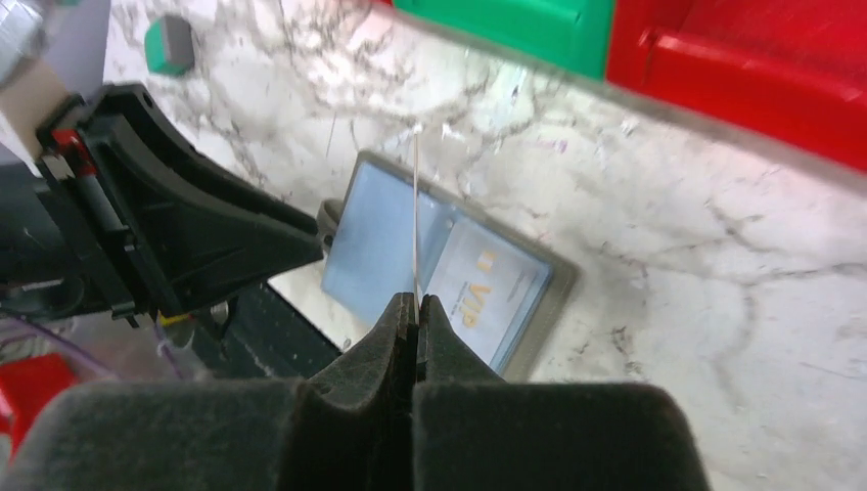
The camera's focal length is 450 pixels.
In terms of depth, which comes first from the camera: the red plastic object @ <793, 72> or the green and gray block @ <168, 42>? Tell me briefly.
The red plastic object, it seems.
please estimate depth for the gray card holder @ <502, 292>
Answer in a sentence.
The camera is 23.7 cm from the gray card holder @ <502, 292>.
